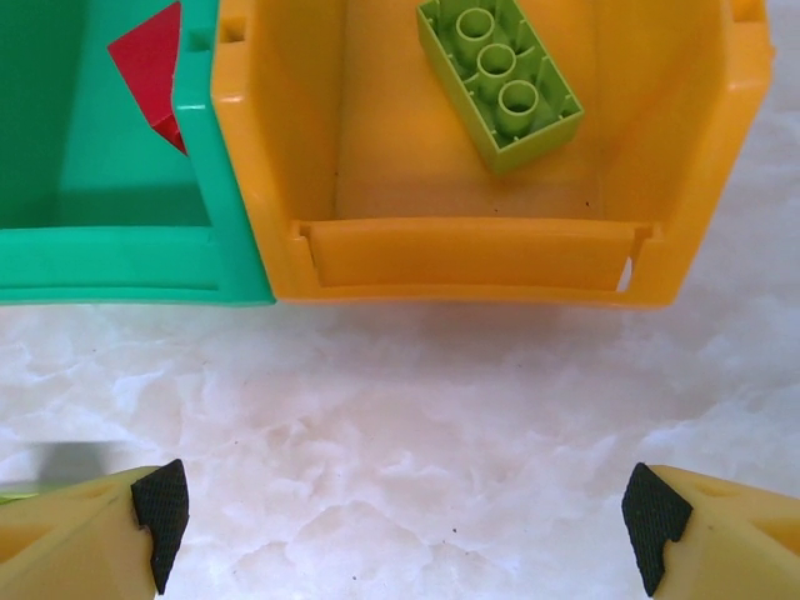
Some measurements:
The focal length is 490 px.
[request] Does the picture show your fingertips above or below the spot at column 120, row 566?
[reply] The fingertips appear above the spot at column 120, row 566 in the picture.
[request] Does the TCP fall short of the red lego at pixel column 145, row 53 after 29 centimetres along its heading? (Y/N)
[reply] N.
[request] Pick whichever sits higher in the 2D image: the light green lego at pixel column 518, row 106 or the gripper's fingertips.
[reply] In the 2D image, the light green lego at pixel column 518, row 106 appears higher than the gripper's fingertips.
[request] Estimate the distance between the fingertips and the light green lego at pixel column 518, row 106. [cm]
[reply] Approximately 13.5 centimetres.
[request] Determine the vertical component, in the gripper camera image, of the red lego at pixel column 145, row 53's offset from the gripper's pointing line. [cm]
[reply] Offset is 7.8 centimetres up.
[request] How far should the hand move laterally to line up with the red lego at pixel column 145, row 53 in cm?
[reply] 9.1 centimetres left.
